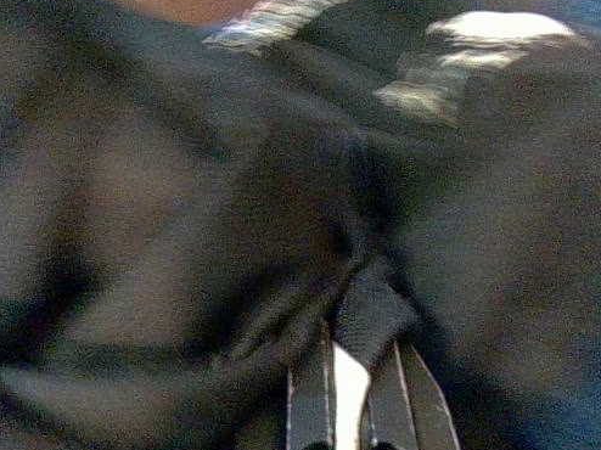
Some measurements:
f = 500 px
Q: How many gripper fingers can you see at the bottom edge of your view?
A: Two gripper fingers are visible.
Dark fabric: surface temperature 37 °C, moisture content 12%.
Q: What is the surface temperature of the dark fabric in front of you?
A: 37 °C
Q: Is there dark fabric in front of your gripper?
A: Yes, dark fabric is in front of the gripper.
Q: Could you check if the black garment at column 145, row 223 is closer to the camera than 4 cm? Return JSON.
A: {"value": false}
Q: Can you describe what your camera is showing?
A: A blurry close-up shows dark, folded fabric filling most of the view, with part of it bunched up at the gripper's fingertips and some bright shapes near the top.
Q: depth of the spot at column 301, row 371
I need it in centimetres. Return JSON.
A: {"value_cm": 7.6}
